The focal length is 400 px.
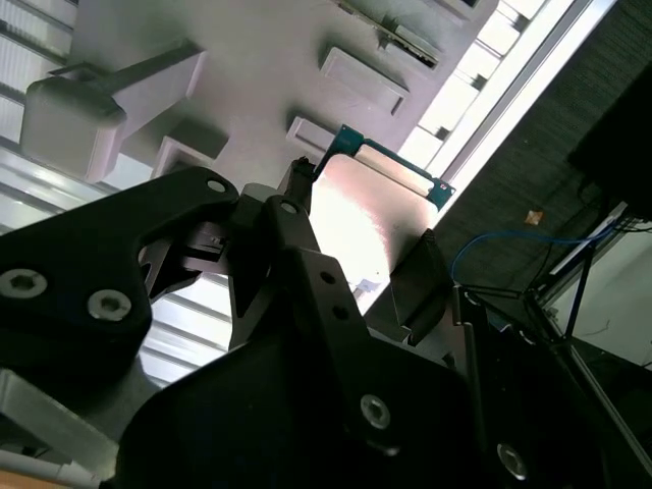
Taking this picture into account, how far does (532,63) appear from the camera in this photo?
0.846ft

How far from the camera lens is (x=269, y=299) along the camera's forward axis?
0.094 meters

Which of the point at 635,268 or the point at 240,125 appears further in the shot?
the point at 635,268

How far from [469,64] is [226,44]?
0.508 ft

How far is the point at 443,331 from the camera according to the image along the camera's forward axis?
11.2 cm

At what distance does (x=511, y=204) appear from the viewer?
1.227 metres

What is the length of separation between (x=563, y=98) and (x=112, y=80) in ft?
3.900

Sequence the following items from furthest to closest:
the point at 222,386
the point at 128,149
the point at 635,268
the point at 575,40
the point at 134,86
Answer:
the point at 635,268
the point at 128,149
the point at 575,40
the point at 134,86
the point at 222,386

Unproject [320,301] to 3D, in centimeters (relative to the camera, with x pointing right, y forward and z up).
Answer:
(-0.1, 8.0, -1.2)

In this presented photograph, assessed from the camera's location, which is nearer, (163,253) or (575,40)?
(163,253)

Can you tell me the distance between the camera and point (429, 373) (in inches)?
3.34

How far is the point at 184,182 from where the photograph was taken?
0.340 feet

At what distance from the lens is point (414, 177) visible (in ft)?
0.481

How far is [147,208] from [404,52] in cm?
19.4

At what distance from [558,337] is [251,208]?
118.6 centimetres

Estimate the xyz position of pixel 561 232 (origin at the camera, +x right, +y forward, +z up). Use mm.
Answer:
(753, 1271, 31)

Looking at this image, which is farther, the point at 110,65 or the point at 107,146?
the point at 110,65

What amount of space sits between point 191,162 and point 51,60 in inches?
4.22

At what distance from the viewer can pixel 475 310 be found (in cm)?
11.4

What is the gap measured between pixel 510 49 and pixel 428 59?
0.065 m

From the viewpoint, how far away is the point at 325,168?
137 millimetres

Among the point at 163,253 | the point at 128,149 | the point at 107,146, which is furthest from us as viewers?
the point at 128,149

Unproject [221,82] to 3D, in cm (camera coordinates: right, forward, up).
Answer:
(-6.7, 26.0, 10.4)
